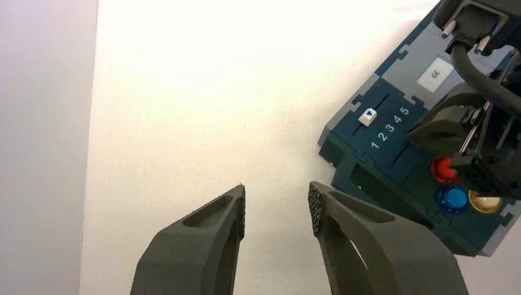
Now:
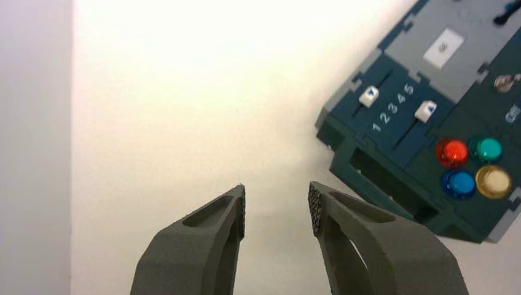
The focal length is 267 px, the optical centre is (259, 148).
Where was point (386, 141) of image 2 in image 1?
[384, 158]
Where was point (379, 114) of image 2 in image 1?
[378, 133]
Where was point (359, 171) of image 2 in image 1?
[359, 187]
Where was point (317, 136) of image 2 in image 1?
[320, 153]
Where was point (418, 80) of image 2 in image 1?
[412, 103]
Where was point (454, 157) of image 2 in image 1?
[448, 174]
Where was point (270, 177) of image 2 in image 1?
[274, 192]
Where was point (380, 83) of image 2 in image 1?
[378, 105]
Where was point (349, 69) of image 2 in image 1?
[349, 92]
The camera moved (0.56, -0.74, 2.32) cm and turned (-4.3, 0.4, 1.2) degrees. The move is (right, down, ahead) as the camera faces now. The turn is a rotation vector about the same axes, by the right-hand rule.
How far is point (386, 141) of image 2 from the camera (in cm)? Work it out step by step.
Match in image 1: (384, 158)
Lens distortion: small
Corrected for the turn = (384, 158) rotated by (4.3, -0.4, -1.2) degrees = (382, 135)
Parallax in y = 135 - 141 = -6 px, too small to triangulate
Depth by eye ≈ 29.2 cm
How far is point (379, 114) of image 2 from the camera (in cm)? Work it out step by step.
Match in image 1: (378, 133)
Lens distortion: small
Corrected for the turn = (378, 133) rotated by (4.3, -0.4, -1.2) degrees = (376, 110)
Parallax in y = 110 - 114 = -4 px, too small to triangulate
Depth by eye ≈ 29.9 cm
